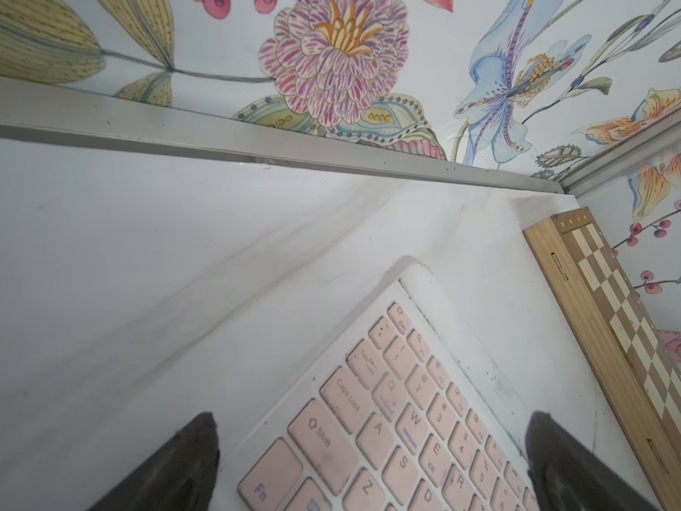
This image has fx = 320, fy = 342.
Could you estimate how far the pink keypad located at column 414, row 442 is from the camera? Answer in cm. Roughly is fine. Use a full sentence.
The depth of the pink keypad located at column 414, row 442 is 14 cm.

The point at column 540, row 168 vs the point at column 354, row 241: is the first one farther from the camera? (Y/N)
Y

I'd like to know which is nearer the camera: the point at column 19, row 345 or the point at column 592, row 144. Use a full sentence.
Of the point at column 592, row 144 and the point at column 19, row 345, the one nearer the lens is the point at column 19, row 345.

